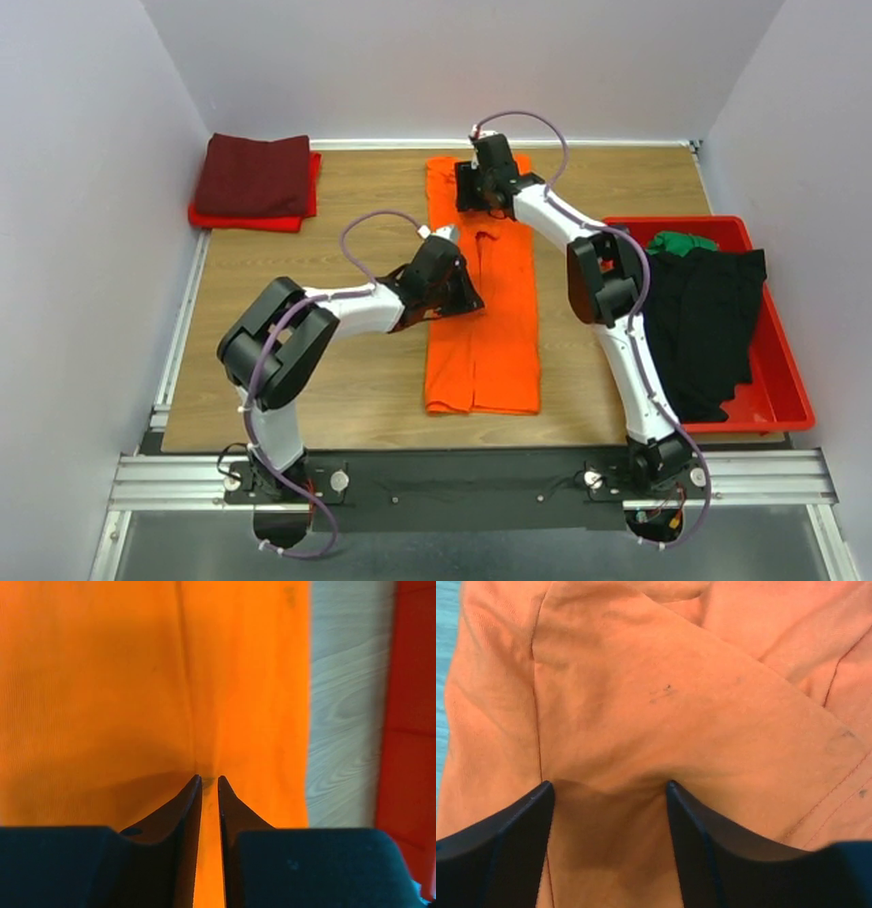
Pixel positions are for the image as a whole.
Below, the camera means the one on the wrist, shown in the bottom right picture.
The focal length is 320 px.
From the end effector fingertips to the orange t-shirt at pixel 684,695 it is 55 millimeters.
